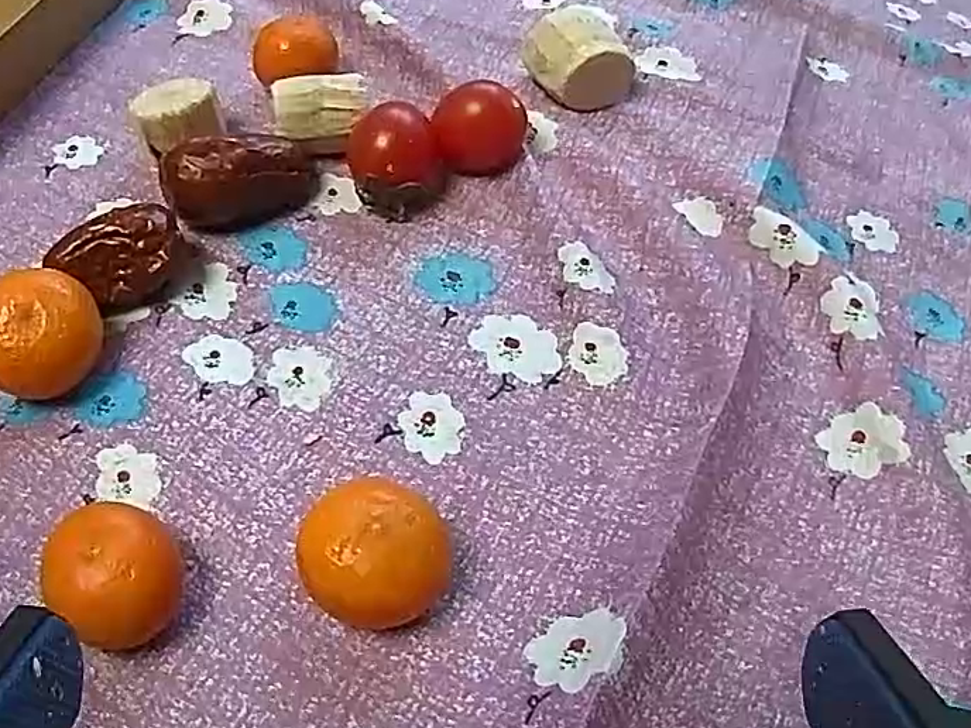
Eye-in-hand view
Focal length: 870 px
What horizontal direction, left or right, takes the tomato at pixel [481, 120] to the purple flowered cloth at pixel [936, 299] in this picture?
right

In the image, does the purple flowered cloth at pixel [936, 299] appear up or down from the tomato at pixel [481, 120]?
down

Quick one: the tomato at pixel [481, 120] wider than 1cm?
yes

